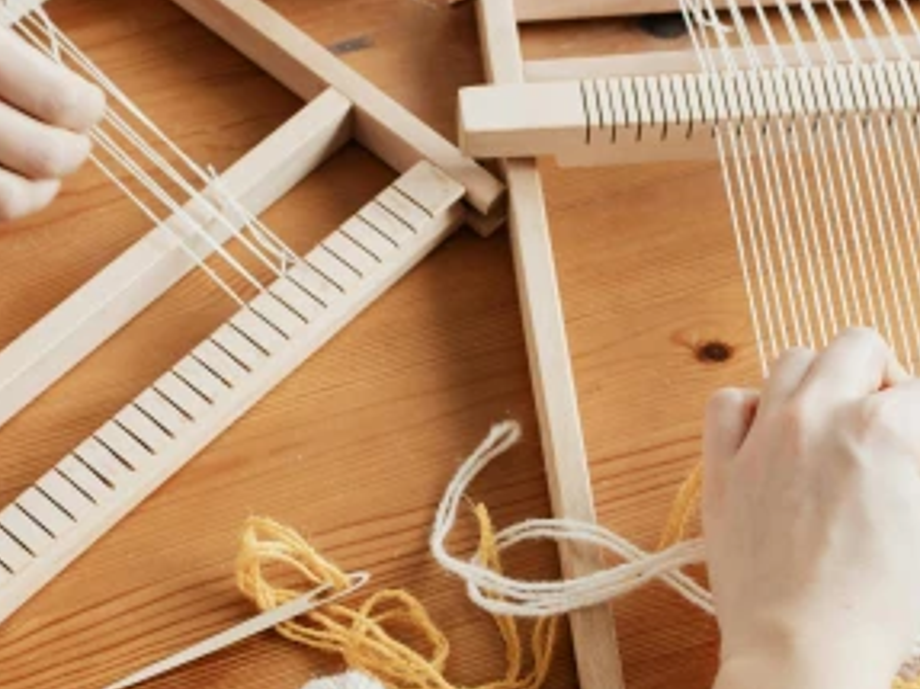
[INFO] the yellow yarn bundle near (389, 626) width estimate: 77 mm
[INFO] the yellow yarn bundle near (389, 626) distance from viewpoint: 926 mm
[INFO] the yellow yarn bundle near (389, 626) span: 128 mm
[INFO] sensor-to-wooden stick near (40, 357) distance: 948 mm
